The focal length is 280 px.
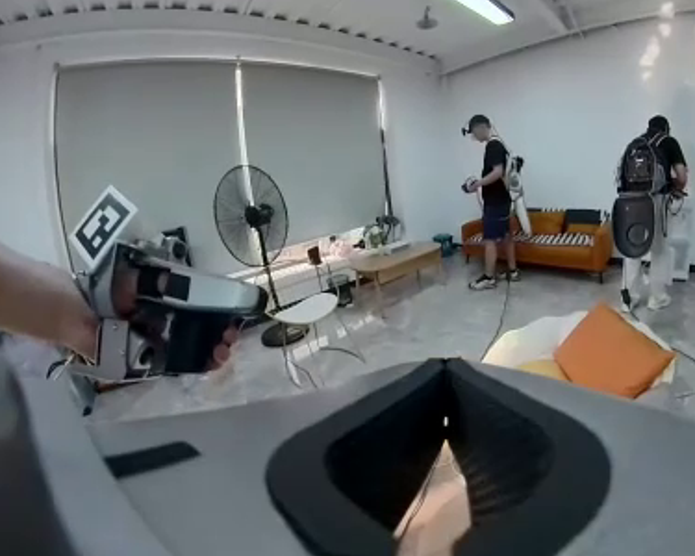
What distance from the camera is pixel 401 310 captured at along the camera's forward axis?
106.26 inches

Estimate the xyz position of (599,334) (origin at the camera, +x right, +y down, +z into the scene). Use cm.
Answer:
(112.2, 32.5, 96.0)

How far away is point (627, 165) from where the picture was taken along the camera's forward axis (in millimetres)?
1168

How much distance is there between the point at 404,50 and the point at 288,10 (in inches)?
66.94

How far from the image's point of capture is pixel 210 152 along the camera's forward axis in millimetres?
2627

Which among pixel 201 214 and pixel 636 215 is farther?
pixel 201 214

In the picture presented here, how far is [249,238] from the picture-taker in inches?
97.64

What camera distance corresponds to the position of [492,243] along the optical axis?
2504 millimetres

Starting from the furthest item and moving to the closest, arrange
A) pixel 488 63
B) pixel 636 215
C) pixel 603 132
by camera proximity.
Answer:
pixel 488 63 > pixel 603 132 > pixel 636 215

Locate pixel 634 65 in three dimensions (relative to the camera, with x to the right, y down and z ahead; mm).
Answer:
(2685, -2061, 1259)

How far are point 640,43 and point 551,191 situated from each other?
2.012 metres

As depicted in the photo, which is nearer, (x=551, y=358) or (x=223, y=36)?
(x=551, y=358)

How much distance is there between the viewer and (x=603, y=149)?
6.274 ft

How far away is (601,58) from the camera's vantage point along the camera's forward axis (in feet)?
4.973

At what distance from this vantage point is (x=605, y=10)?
1.178 meters

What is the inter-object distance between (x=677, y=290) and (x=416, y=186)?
3.364 metres

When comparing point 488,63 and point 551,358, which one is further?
point 488,63

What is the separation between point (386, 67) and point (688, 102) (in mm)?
3615

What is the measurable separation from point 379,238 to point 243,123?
6.049 feet

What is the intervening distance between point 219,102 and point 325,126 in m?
1.195

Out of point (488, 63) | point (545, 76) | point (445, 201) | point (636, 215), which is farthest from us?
point (445, 201)

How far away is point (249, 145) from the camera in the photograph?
278.5 cm

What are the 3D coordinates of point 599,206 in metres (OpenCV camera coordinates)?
(2.717, -0.707, 2.168)
